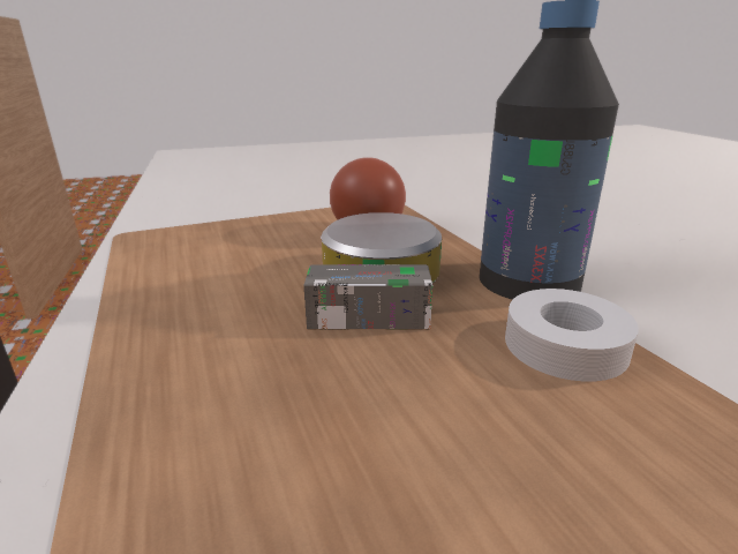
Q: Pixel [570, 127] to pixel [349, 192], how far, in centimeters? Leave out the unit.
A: 17.9
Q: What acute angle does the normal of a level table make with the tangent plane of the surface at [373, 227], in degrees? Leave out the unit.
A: 90
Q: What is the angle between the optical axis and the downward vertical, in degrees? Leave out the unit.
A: 65
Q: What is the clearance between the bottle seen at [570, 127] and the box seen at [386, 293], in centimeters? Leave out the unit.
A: 5.2
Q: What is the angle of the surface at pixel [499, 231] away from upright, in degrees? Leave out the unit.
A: 0
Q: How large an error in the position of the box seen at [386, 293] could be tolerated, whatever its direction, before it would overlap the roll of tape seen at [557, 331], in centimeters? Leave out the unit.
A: 4.3
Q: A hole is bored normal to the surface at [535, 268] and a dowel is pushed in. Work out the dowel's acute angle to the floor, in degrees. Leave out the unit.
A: 0
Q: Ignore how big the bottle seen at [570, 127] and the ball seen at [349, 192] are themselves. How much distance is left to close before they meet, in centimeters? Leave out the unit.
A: 8.5
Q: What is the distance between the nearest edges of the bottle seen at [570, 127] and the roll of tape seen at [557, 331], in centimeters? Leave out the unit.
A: 1.6
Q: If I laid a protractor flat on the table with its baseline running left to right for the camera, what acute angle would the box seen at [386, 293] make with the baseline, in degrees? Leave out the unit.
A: 1
